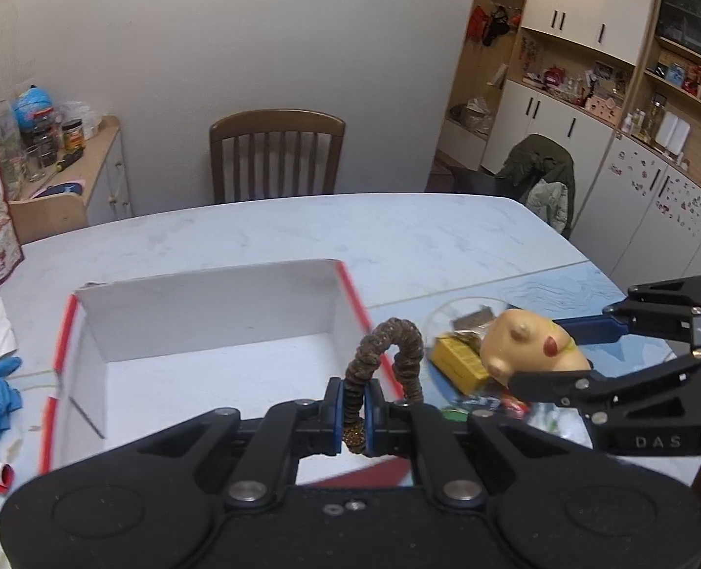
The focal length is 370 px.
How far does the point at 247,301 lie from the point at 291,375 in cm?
9.0

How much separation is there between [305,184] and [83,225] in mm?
837

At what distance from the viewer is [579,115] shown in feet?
5.921

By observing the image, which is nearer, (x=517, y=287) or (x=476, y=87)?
(x=517, y=287)

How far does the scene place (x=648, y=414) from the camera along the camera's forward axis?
107 millimetres

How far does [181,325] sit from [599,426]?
358 mm

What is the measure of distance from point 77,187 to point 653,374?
0.844 meters

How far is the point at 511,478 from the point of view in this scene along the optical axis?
0.061 m

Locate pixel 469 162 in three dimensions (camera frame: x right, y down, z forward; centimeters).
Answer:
(98.3, -102.9, 281.9)

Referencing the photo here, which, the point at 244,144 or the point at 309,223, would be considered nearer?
the point at 309,223

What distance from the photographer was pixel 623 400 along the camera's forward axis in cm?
12.4

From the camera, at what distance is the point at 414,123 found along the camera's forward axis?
1.375 metres

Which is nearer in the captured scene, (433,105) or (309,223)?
(309,223)

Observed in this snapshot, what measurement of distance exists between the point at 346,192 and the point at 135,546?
148.7cm

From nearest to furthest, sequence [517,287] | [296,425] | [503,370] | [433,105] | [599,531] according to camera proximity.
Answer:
[599,531], [296,425], [503,370], [517,287], [433,105]

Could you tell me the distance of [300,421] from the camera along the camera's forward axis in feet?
0.317

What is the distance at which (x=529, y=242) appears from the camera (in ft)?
2.247

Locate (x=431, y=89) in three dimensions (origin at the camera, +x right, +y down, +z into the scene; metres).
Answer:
(0.320, -0.790, 1.293)

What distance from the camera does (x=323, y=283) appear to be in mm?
371

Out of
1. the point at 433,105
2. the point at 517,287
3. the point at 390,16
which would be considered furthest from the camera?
the point at 433,105

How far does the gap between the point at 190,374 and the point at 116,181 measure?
0.787 metres

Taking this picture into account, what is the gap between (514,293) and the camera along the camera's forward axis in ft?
1.782

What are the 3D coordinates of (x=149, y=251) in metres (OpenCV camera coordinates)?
(-0.303, -0.052, 0.490)
